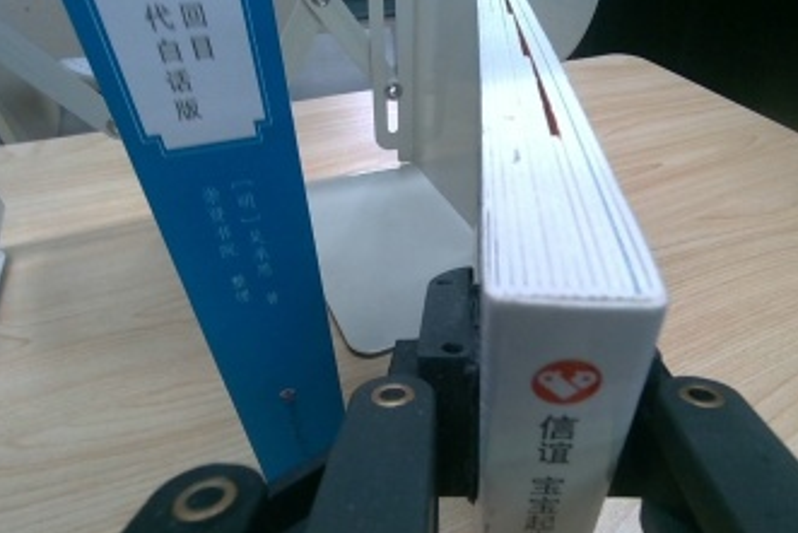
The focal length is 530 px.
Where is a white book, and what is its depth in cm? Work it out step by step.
Position in the image: (570, 280)
Edge pixels: (483, 284), (661, 284)
Span in the image = 661 - 483 = 178 px
Physical span ~ 1.9 cm
Depth = focal length * physical span / span in the image = 530 * 1.9 / 178 = 5.7 cm
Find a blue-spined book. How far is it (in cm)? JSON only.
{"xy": [184, 51], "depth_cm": 8.0}
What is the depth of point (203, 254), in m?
0.10
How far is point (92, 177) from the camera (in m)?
0.30
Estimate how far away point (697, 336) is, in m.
0.23
